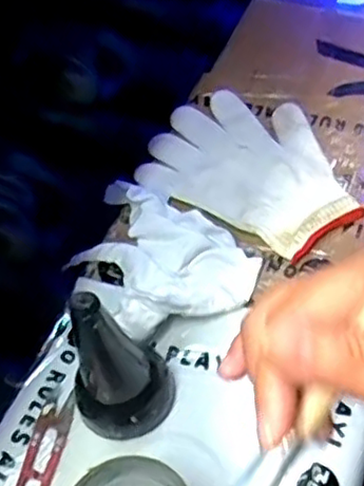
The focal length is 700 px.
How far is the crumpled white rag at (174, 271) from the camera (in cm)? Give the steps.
Endpoints: (104, 199), (256, 282)
Physical span ≈ 13.8 cm
Apparent span = √((256 - 104)² + (282 - 199)²) = 173 px
Distance from the camera = focal length · physical span / apparent span = 700 · 13.8 / 173 = 55.8 cm
